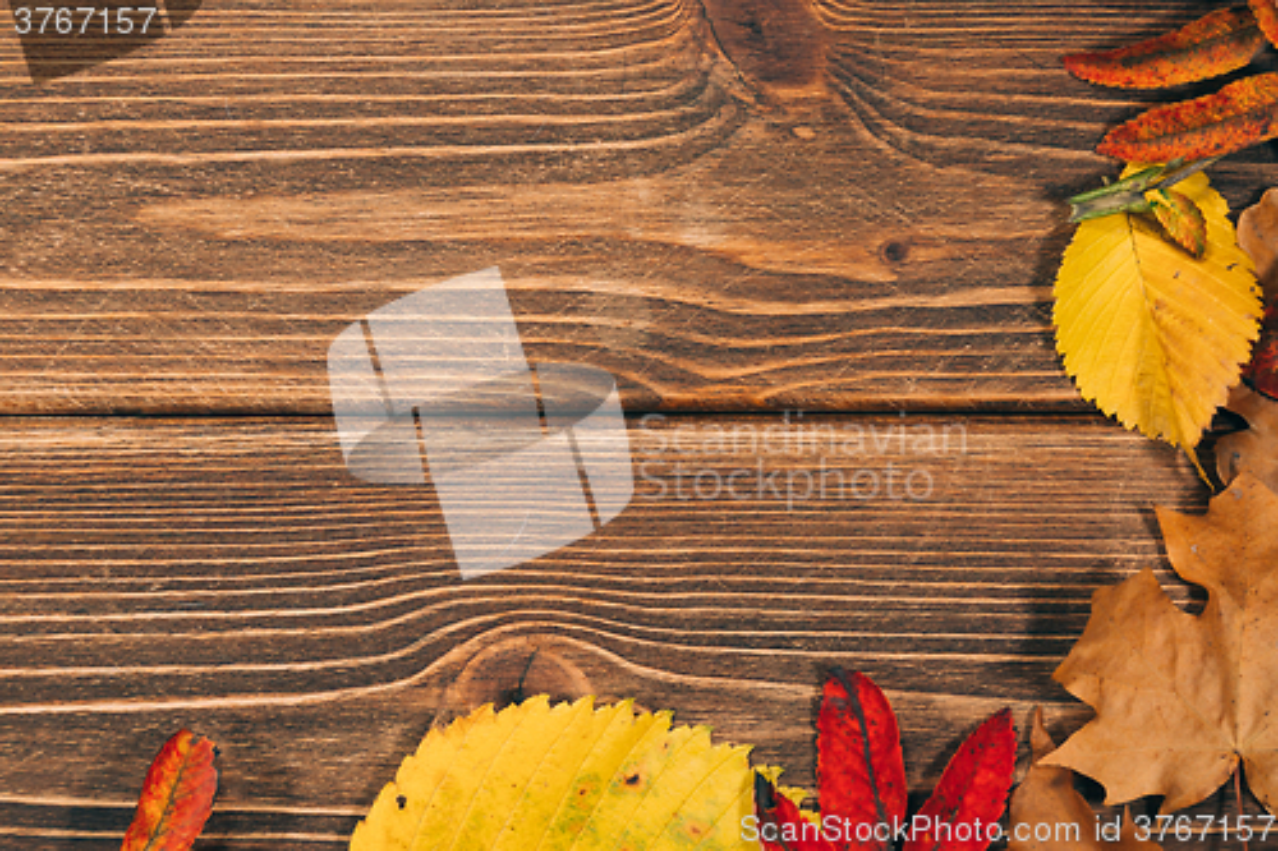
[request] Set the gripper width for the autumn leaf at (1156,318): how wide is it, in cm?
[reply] about 5.3 centimetres
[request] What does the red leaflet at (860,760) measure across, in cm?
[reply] about 2.1 centimetres
